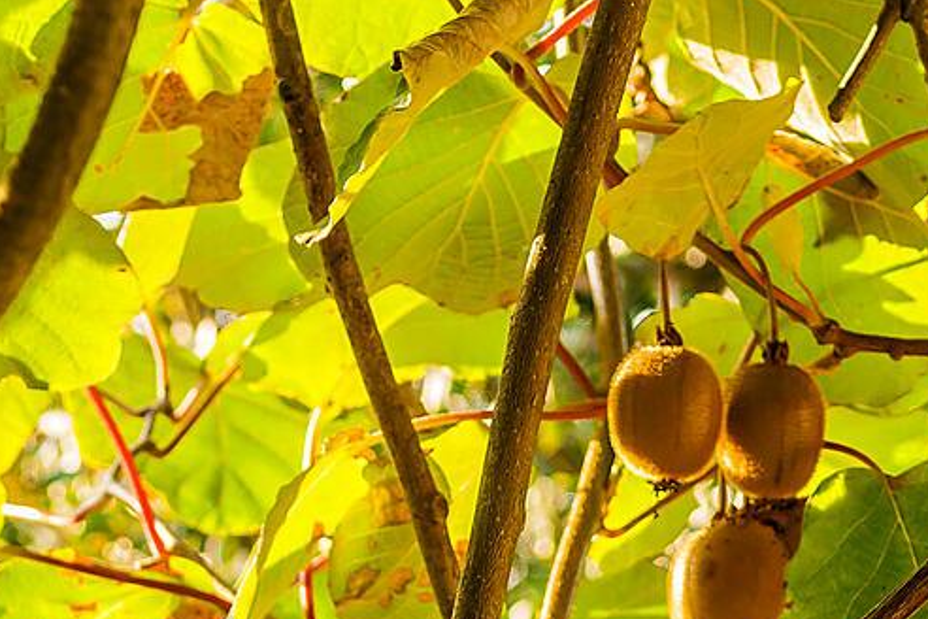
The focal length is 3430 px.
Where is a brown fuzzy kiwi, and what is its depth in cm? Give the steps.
Position in the image: (666, 412)
Endpoints: (659, 344), (672, 485)
Span in pixels = √((672 − 659)² + (485 − 344)²) = 142 px
Actual span ≈ 6.1 cm
Depth = focal length × actual span / span in pixels = 3430 × 6.1 / 142 = 147.3 cm
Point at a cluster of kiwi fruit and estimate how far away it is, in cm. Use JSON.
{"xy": [749, 463], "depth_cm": 149.6}
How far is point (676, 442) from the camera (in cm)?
147.7
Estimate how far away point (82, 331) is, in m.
1.636
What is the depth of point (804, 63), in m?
1.596
